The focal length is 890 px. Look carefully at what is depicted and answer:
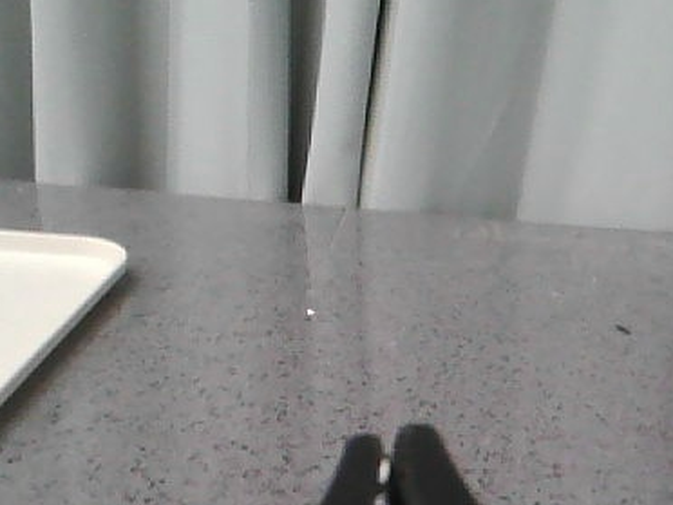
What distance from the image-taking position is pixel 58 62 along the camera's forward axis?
2.118ft

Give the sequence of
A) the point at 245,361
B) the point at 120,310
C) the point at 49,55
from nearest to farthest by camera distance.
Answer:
1. the point at 245,361
2. the point at 120,310
3. the point at 49,55

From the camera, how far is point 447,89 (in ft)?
2.037

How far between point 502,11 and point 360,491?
1.839 ft

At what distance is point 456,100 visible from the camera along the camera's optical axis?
626 millimetres

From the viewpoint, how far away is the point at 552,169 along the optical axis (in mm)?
643

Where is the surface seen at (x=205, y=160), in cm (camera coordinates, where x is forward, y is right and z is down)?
(66.3, -9.6, -6.8)

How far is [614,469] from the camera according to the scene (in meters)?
0.326

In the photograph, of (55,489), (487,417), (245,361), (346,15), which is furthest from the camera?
(346,15)

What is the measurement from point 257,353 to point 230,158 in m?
0.277

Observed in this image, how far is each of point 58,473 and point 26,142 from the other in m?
0.444

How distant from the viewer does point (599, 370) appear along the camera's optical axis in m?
0.405

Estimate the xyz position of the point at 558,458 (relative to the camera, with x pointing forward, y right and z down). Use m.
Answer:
(0.331, 0.083, 0.077)

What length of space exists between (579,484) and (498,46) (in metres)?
0.379

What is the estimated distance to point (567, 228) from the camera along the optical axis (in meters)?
0.627

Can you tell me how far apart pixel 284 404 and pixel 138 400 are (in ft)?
0.191

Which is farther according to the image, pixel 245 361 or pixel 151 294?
pixel 151 294

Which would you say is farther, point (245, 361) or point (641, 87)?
point (641, 87)

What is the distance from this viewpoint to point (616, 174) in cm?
63.1

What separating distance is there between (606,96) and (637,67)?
2.8cm

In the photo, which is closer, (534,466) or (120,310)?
(534,466)

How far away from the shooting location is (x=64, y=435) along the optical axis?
13.20 inches

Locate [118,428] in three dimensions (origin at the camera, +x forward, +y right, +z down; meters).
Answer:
(0.342, -0.082, 0.066)
